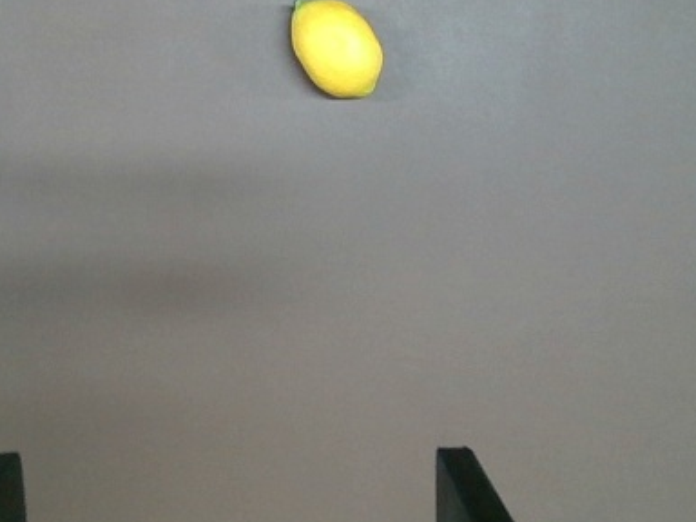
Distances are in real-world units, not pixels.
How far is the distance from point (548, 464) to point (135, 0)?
55.2 cm

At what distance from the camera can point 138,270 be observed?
60.3cm

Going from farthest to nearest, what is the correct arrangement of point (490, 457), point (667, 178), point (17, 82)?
point (490, 457) → point (667, 178) → point (17, 82)

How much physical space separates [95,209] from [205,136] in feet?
0.379

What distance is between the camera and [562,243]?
63.1 cm

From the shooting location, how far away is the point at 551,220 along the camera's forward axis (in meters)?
0.625

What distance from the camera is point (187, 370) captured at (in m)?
0.628

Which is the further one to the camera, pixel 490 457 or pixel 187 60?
pixel 490 457

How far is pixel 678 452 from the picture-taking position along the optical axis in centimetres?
68.7

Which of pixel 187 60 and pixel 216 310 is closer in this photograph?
pixel 187 60

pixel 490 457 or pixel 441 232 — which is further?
pixel 490 457

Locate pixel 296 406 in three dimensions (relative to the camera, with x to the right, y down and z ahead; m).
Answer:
(-0.048, 0.131, 0.645)

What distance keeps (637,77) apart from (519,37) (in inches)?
4.18

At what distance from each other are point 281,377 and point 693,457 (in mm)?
385

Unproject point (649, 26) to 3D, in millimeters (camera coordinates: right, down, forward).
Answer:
(250, -196, 594)

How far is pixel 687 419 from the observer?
26.76 inches

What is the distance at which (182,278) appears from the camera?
60.8 centimetres

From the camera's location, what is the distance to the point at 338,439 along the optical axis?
0.655 metres

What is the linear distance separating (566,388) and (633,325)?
82 mm

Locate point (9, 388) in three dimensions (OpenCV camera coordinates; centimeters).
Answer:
(-30.6, 11.6, 61.8)

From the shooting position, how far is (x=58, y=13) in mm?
548

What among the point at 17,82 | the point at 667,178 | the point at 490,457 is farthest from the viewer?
the point at 490,457

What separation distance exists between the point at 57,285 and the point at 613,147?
497 mm
